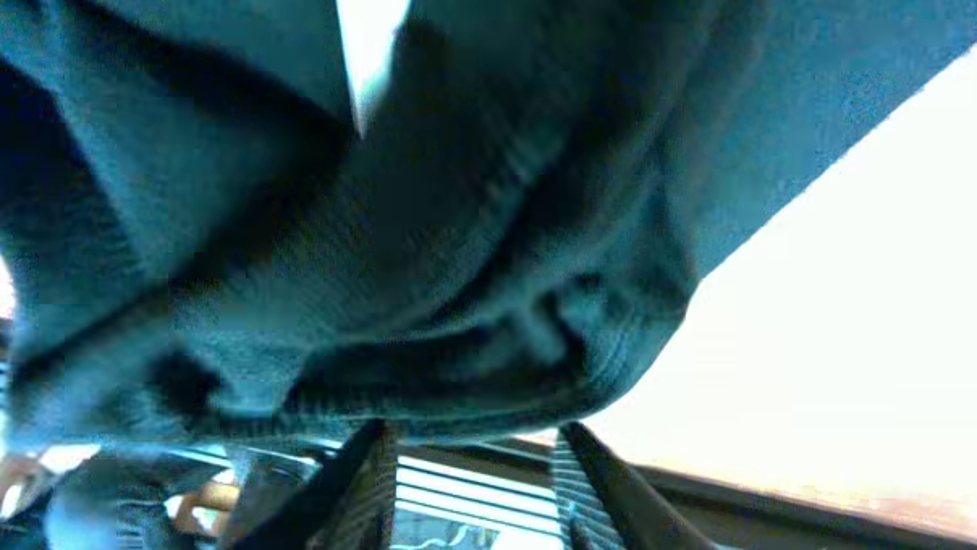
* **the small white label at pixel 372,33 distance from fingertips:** 0.080 metres
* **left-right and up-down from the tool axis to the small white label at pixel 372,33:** 0.019 metres to the left, 0.068 metres up
